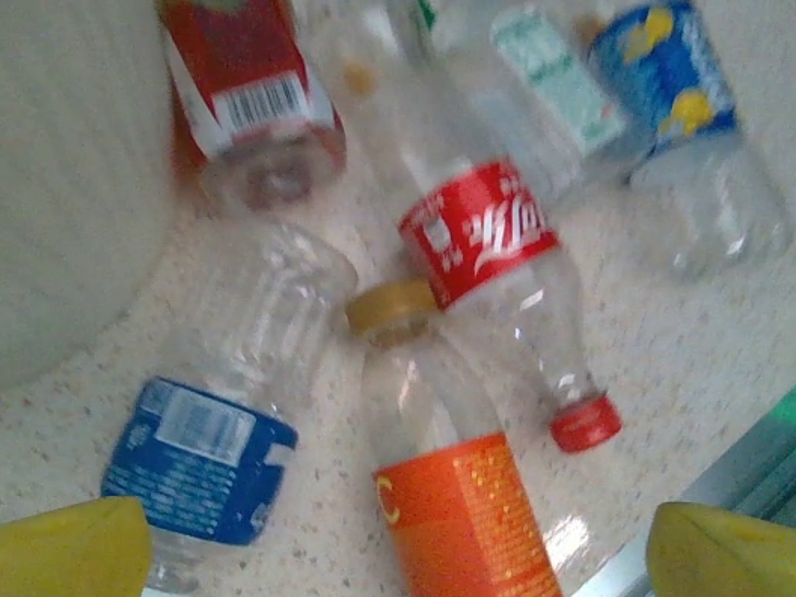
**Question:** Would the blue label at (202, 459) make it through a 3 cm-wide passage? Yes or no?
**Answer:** no

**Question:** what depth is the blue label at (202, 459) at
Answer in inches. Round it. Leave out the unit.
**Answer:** 8

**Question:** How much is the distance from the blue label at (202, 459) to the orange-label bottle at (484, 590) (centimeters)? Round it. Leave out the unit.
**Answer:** 11

